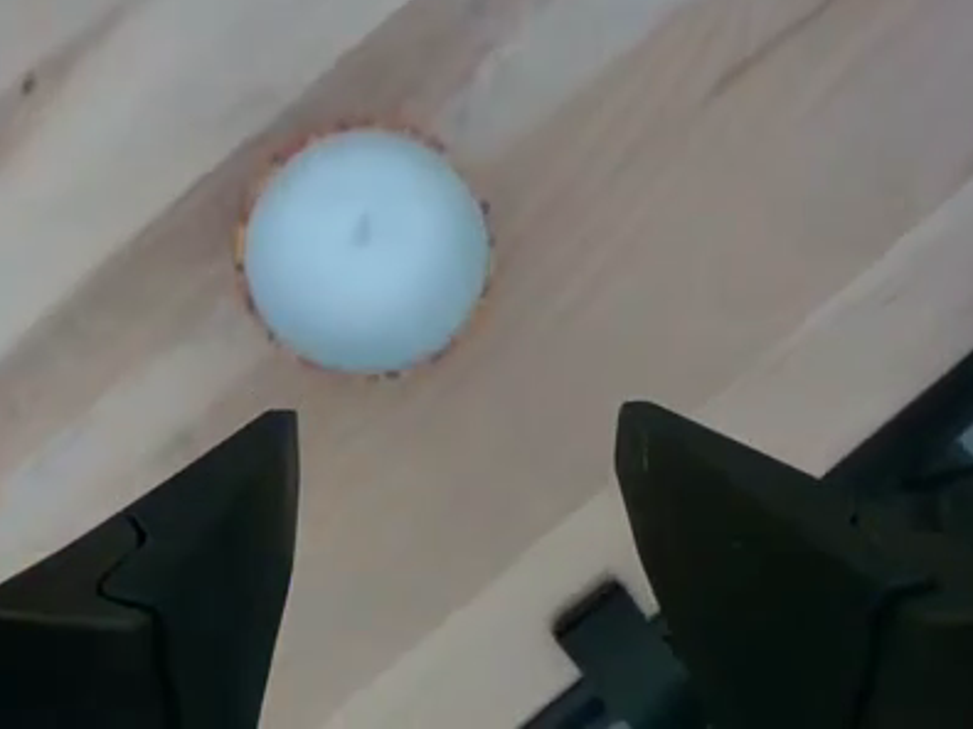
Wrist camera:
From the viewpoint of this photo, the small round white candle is 19 centimetres away.
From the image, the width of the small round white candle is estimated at 6 centimetres.
